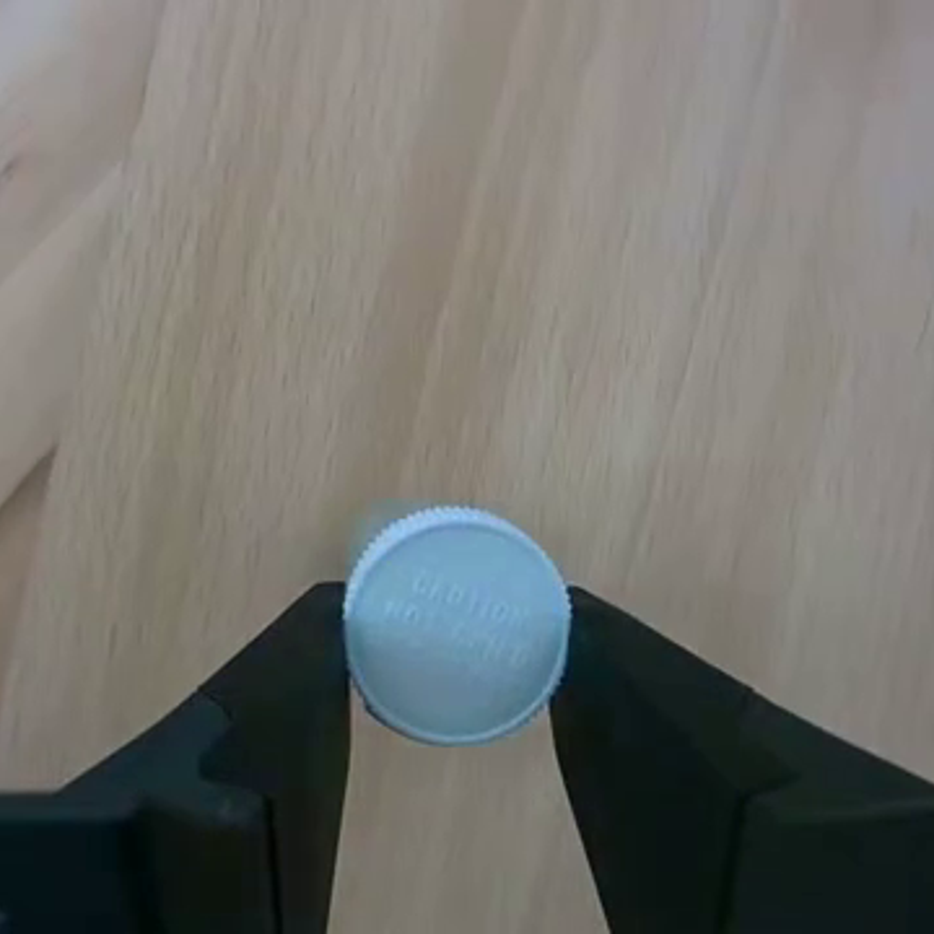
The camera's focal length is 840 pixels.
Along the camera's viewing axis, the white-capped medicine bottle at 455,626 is 95 mm out.
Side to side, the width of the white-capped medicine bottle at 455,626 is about 25 mm.
